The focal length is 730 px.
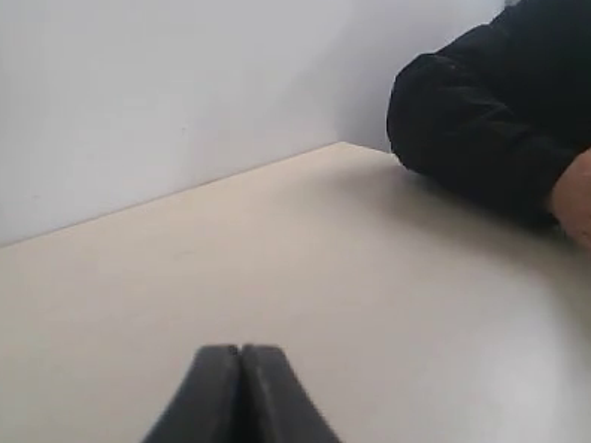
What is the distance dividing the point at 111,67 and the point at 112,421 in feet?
1.348

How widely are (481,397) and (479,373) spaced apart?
0.098 ft

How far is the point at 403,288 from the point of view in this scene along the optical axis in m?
0.668

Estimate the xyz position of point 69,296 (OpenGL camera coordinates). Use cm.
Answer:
(-19.8, -6.5, -63.3)

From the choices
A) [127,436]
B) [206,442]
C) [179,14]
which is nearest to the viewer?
[206,442]

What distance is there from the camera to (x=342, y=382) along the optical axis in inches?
20.70

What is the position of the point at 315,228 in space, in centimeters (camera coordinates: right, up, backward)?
(2.1, -0.8, -79.3)

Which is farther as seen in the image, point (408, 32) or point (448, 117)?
point (408, 32)

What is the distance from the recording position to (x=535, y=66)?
2.863 feet

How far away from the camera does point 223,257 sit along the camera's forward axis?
717 mm

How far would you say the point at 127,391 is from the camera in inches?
19.94

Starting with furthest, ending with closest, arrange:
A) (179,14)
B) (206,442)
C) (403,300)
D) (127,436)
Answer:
1. (179,14)
2. (403,300)
3. (127,436)
4. (206,442)

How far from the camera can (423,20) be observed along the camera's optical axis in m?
1.181

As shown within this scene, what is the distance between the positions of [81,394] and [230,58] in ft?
1.657

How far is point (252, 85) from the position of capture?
36.79 inches

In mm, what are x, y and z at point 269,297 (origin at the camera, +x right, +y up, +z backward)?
(-23, -66, -641)

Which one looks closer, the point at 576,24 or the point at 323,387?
the point at 323,387

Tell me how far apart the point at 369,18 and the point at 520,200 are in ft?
1.425

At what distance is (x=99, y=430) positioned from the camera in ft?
1.530

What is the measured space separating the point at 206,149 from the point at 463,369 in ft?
1.549

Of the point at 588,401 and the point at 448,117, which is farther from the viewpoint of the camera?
the point at 448,117

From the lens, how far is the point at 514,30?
0.889m

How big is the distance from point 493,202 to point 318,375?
0.349 meters
